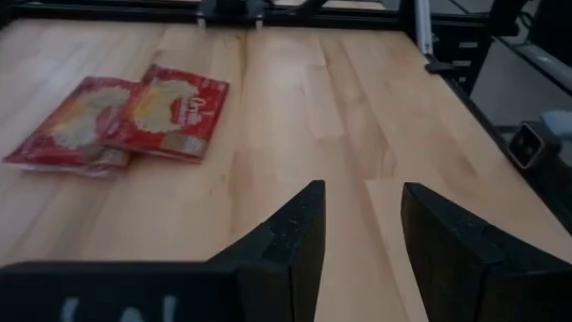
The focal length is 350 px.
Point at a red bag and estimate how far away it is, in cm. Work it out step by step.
Location: (165, 124)
Opposite edges: (126, 103), (214, 126)
Size in the image = sqrt((214 - 126)^2 + (126 - 103)^2) = 91 px
True size ≈ 10.7 cm
Distance = focal length * true size / size in the image = 350 * 10.7 / 91 = 41.2 cm
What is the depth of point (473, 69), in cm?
80.7
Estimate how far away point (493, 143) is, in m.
0.451
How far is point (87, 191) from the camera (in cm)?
31.8
